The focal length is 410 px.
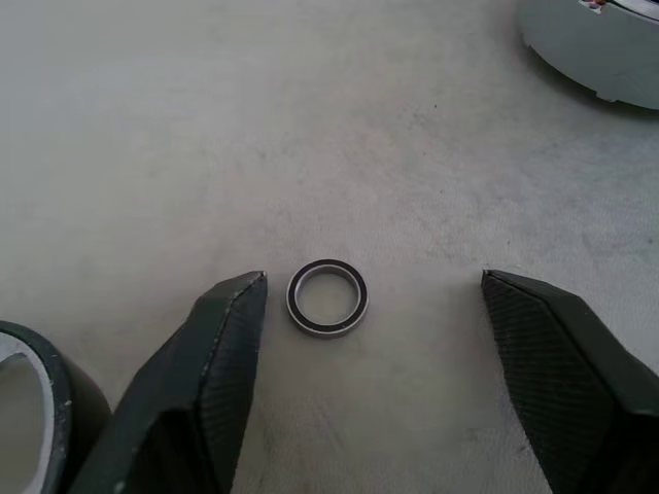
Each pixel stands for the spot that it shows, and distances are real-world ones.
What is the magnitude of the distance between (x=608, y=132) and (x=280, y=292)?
0.366ft

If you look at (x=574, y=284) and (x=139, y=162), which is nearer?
(x=574, y=284)

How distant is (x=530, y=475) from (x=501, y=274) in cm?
4.3

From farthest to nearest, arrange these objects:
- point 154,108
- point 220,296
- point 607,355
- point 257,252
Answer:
point 154,108, point 257,252, point 220,296, point 607,355

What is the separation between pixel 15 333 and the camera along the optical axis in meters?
0.07

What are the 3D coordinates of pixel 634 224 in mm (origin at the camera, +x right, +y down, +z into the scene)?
(83, -5, 107)

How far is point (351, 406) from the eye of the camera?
87 mm

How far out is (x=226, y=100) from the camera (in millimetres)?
133

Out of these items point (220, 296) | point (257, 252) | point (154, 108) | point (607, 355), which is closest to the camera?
point (607, 355)

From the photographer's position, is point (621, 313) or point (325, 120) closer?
point (621, 313)

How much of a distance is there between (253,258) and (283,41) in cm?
8.8

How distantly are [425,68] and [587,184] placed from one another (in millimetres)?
65

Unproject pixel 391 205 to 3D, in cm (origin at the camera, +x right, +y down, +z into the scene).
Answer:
(1.8, -1.1, 11.3)

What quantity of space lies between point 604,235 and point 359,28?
0.11 metres

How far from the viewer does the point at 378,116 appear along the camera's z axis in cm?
12.9

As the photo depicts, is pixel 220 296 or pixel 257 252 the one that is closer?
pixel 220 296

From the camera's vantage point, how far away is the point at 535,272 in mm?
101

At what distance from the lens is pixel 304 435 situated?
8.4cm

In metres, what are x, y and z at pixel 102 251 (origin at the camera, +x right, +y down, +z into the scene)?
(-0.060, 0.002, 0.108)

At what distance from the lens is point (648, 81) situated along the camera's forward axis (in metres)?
0.12

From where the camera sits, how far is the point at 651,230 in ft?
0.35

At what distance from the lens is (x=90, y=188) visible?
118 millimetres
